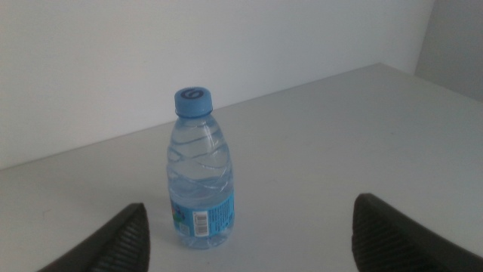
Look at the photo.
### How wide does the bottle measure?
66 millimetres

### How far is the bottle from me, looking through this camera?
320 millimetres

